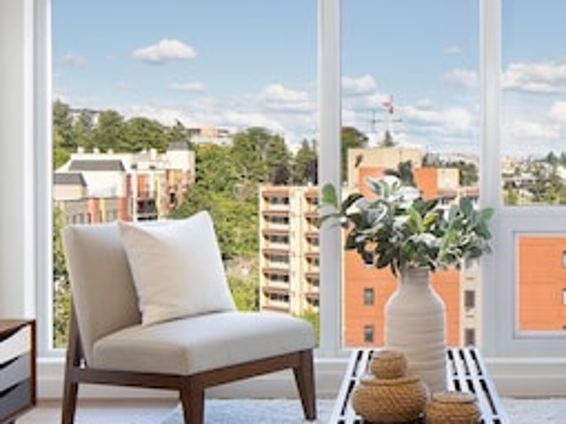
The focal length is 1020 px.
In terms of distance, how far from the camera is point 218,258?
4778mm

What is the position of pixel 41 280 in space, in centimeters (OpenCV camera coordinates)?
(-122, 35, 538)

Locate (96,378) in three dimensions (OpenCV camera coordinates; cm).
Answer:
(-75, 68, 429)

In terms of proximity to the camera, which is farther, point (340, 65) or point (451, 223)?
point (340, 65)

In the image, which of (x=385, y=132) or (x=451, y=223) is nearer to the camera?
(x=451, y=223)

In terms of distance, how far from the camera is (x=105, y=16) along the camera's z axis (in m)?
5.32

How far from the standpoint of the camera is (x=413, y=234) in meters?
3.85

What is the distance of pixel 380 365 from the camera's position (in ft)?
9.72

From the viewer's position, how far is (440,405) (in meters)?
2.78

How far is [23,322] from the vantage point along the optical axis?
4.08 meters

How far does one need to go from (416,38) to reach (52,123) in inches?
75.0

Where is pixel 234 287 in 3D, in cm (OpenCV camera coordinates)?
(-24, 38, 528)

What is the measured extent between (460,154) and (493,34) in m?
0.62

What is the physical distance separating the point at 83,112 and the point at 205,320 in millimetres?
1537

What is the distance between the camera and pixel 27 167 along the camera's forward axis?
5270 mm

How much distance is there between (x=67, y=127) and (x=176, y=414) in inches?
63.2

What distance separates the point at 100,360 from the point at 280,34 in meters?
1.93

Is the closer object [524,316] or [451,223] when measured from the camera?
[451,223]

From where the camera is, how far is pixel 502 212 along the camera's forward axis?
5026 mm

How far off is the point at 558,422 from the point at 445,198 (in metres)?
1.30

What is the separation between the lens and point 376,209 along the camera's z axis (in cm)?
394
